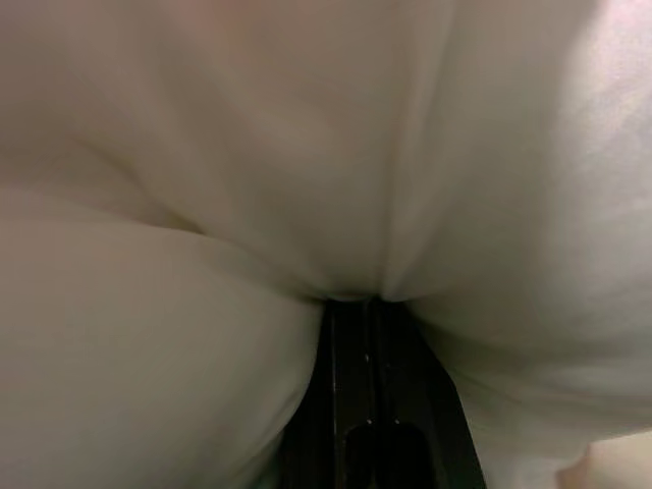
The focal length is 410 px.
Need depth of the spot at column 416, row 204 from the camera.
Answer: Roughly 6.3 cm
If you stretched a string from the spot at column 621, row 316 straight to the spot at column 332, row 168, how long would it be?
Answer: Roughly 4.9 cm
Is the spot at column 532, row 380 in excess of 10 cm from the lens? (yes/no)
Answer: No
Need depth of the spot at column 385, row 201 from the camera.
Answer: Roughly 6.3 cm
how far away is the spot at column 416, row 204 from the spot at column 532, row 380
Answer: Roughly 4.3 cm
